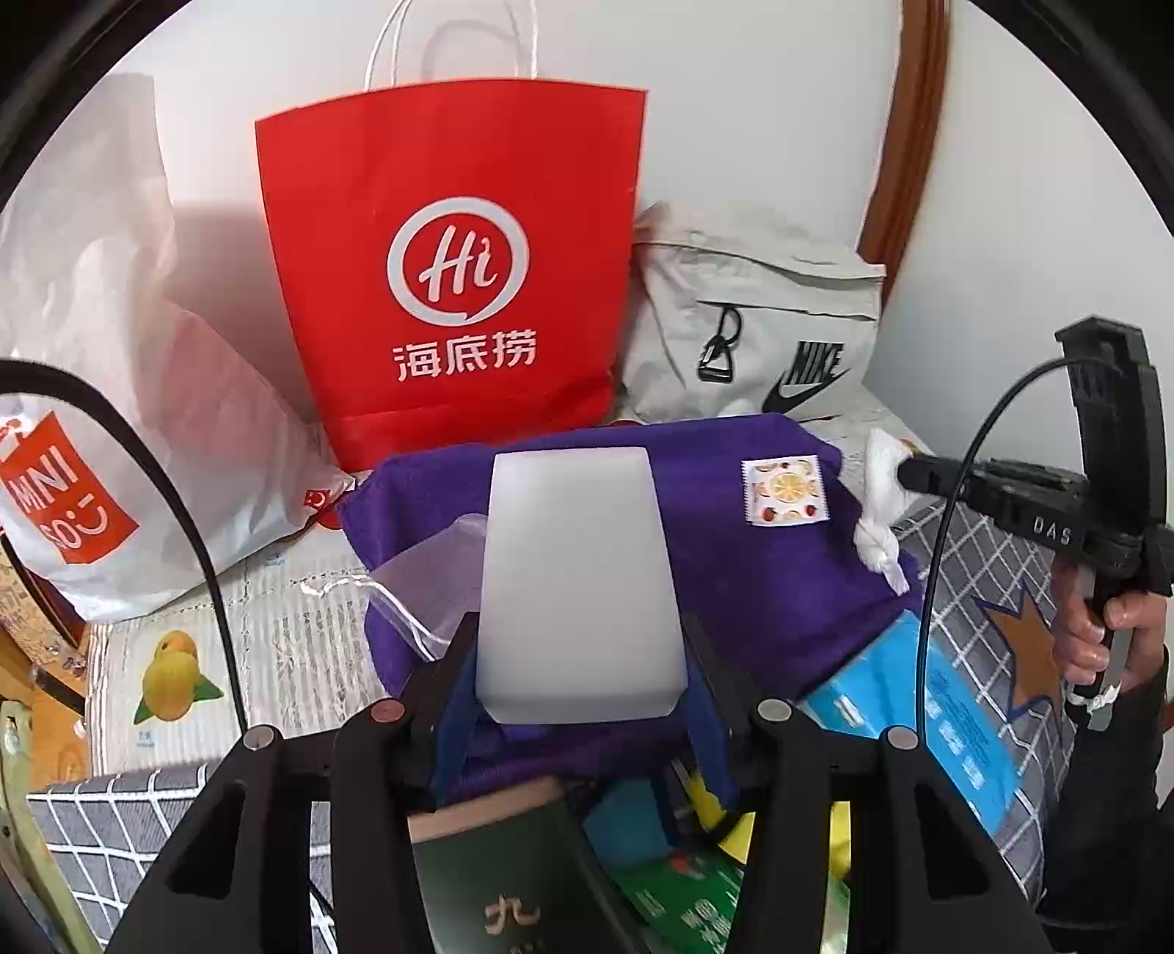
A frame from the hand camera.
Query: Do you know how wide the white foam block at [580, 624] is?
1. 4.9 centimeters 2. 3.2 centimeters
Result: 1.
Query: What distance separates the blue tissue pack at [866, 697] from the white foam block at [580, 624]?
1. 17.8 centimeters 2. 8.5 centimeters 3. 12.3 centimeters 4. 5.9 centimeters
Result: 1.
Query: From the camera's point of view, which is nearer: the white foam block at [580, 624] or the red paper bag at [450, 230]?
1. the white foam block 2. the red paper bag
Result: 1.
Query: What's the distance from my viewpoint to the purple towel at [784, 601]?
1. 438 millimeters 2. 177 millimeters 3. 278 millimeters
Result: 3.
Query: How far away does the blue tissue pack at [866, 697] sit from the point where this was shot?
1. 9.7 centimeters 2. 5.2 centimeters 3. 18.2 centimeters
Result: 3.
